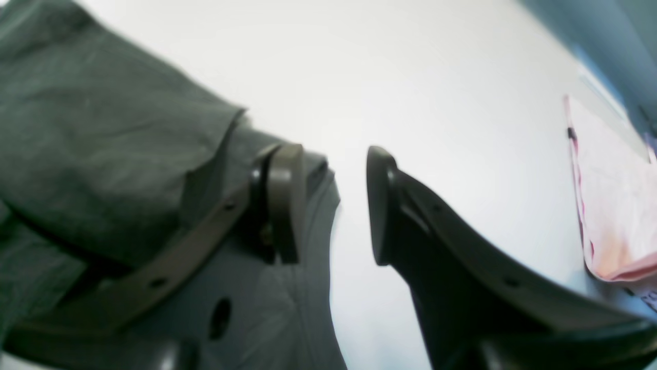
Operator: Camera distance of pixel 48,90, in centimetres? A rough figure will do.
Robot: 16 centimetres.
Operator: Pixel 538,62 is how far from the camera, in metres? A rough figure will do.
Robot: I'd say 0.48 metres.
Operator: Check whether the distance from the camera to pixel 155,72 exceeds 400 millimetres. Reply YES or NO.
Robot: NO
